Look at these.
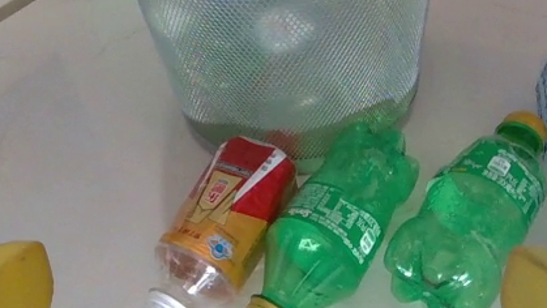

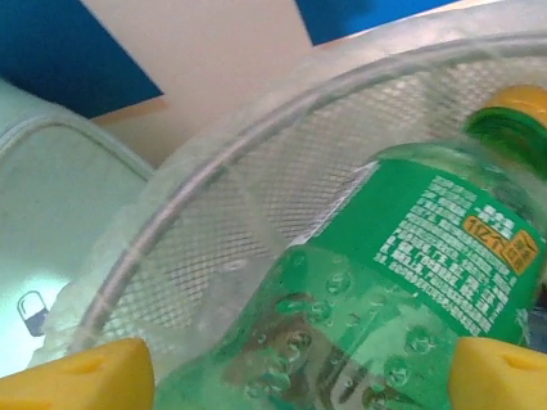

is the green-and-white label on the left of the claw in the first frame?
No

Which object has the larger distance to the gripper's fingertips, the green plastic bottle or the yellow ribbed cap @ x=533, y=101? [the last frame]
The yellow ribbed cap

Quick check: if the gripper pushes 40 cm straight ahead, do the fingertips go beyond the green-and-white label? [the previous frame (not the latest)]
Yes

